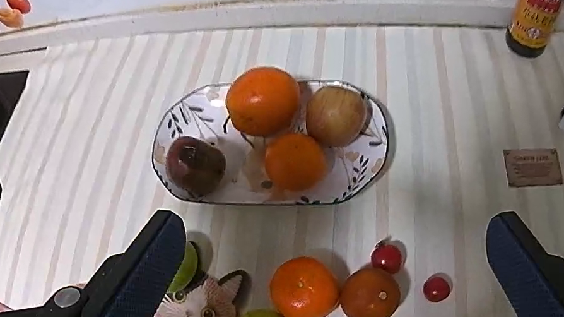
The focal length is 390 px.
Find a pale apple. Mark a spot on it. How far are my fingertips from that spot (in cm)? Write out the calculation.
Where the fingertips would meet: pixel (338, 213), depth ≈ 12.9 cm
Pale apple: pixel (337, 115), depth ≈ 40.5 cm
Ahead = object depth − fingertip depth = 40.5 − 12.9 = 27.6 cm
Right of the fingertips ≈ 0.1 cm
Down from the fingertips ≈ -2.7 cm
Distance = √(ahead² + right² + down²) = √(27.6² + 0.1² + (-2.7)²) = 27.7 cm
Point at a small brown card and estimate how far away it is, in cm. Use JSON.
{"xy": [532, 167], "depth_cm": 42.1}
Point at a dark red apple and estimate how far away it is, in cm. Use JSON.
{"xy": [195, 165], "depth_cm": 37.8}
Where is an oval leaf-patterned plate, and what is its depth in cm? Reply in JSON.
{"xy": [375, 162], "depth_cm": 41.6}
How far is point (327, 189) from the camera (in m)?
0.412
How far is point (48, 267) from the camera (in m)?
0.373
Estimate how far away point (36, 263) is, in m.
0.375
